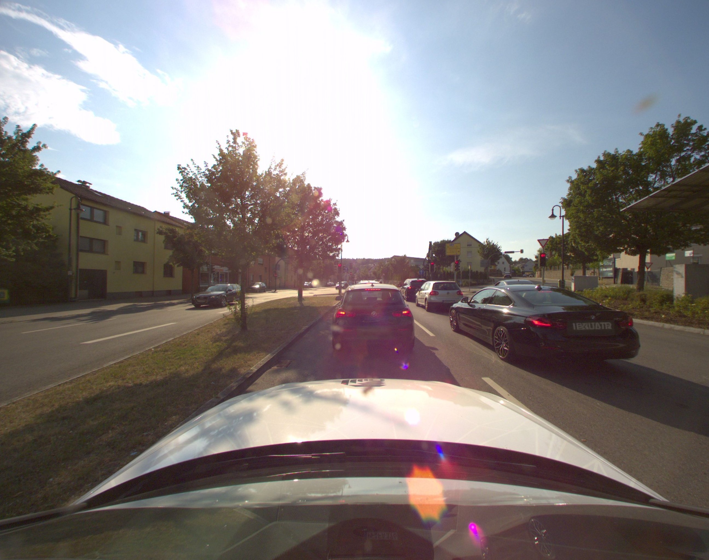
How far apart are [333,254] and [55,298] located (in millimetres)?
18441

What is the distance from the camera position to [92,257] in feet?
61.5

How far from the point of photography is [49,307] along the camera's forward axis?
51.0 feet

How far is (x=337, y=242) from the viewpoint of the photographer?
17105 mm

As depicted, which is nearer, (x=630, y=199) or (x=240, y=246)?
(x=240, y=246)

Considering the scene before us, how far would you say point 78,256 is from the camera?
17797mm

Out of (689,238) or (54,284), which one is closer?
(689,238)

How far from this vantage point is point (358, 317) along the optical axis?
5216 mm

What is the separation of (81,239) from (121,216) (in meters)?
3.55

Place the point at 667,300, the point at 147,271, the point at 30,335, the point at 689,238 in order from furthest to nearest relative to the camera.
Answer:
1. the point at 147,271
2. the point at 689,238
3. the point at 667,300
4. the point at 30,335

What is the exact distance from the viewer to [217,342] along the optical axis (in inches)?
238

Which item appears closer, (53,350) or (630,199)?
(53,350)

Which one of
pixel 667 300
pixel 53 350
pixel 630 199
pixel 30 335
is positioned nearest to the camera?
pixel 53 350

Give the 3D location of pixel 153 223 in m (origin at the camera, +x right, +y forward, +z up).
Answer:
(-18.95, 24.37, 4.99)

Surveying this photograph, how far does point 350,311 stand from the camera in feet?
17.0

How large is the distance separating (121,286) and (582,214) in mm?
31328

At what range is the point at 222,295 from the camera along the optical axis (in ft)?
53.7

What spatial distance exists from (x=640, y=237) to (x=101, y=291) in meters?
33.8

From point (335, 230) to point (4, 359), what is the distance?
43.9 feet

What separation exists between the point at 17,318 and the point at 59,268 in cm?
748

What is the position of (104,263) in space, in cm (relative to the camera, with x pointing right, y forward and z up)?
(-1901, 1982, 110)

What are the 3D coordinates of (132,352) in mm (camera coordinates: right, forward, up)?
(-4949, 5774, -1595)

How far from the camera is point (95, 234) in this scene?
62.6ft
